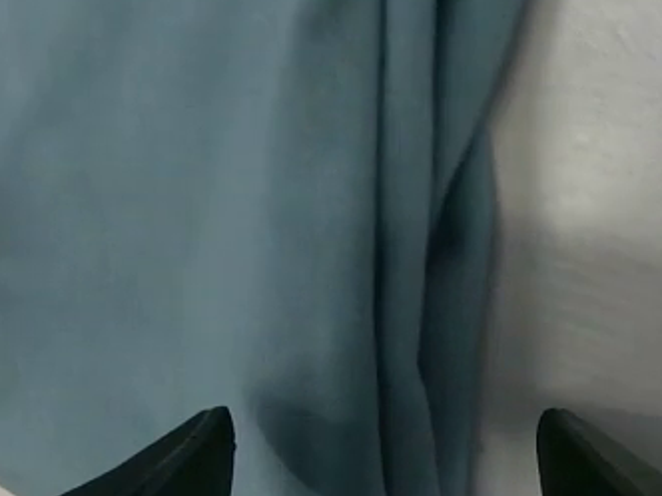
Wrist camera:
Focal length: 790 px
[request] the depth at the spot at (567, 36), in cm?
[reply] 12.6 centimeters.
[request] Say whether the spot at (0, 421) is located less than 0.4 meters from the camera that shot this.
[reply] Yes.
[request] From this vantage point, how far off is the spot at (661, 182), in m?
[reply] 0.121 meters.
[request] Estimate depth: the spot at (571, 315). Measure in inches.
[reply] Somewhere near 5.4 inches.
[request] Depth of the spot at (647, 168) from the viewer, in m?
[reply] Around 0.122 meters.
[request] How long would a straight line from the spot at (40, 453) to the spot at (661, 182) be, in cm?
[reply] They're about 20.1 centimeters apart.
